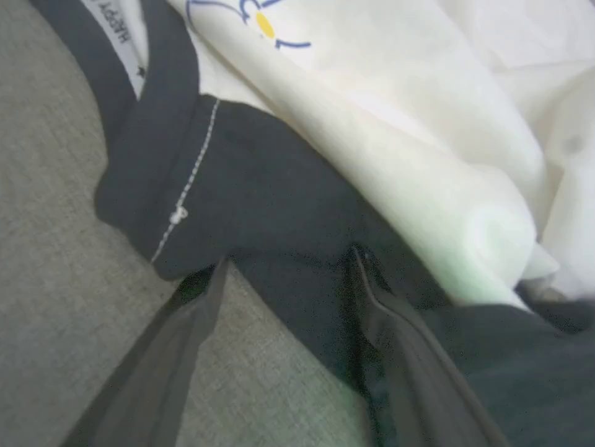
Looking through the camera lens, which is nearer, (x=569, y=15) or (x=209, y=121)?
(x=209, y=121)

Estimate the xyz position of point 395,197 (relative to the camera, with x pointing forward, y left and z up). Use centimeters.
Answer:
(9.1, -2.8, 0.8)

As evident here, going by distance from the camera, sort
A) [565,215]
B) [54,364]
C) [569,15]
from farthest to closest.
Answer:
[569,15] → [565,215] → [54,364]

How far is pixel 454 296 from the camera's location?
0.308ft

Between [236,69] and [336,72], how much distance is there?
0.04m

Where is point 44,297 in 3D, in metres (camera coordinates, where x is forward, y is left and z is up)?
(0.079, 0.071, -0.021)

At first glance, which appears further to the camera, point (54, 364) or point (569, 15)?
point (569, 15)

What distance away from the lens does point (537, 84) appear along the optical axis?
0.12m

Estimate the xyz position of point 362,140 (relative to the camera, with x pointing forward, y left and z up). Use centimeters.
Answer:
(9.3, -1.9, 2.5)

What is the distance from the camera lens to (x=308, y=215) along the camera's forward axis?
0.313ft

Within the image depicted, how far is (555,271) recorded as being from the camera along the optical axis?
0.10m

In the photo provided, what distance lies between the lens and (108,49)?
0.291 ft

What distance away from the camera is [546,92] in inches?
4.64

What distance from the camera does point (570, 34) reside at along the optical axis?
6.65 inches

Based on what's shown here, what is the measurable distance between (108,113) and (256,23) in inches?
2.28

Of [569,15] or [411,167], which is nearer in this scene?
[411,167]

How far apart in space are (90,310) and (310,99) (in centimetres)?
9.0

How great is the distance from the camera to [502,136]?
0.11 m

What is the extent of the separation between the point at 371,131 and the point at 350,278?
0.04 m

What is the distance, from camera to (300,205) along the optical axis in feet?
0.31

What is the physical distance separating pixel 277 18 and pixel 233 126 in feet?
0.15

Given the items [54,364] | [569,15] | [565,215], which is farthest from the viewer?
[569,15]

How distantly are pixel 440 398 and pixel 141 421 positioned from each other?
0.06 m
